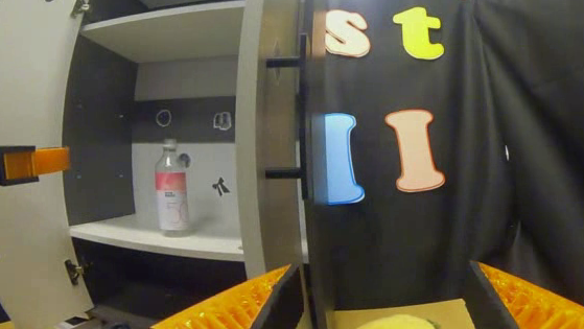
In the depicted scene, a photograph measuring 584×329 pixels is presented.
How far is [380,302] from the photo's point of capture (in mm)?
996

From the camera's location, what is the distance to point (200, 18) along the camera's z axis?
57.4 cm

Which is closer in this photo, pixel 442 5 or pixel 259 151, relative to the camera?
pixel 259 151

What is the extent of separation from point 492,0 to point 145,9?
1187mm

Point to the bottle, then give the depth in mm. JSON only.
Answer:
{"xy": [170, 192], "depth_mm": 611}

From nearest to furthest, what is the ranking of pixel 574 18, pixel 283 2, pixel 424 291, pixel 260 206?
pixel 260 206, pixel 283 2, pixel 574 18, pixel 424 291

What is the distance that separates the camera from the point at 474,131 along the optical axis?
0.995 m

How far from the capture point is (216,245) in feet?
1.885

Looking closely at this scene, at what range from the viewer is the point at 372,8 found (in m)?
1.095

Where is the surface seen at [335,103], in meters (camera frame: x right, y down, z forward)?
(0.136, -0.216, 1.026)

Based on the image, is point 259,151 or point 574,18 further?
point 574,18

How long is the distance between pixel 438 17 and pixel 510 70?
40.3 centimetres

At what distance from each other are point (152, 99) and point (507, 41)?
1140 millimetres

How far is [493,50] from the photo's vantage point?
976 millimetres

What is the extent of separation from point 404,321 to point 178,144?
700 millimetres

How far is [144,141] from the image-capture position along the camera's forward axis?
32.85 inches

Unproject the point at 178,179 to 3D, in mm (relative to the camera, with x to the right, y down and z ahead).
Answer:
(-222, 36, 620)

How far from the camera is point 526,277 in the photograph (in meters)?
0.832
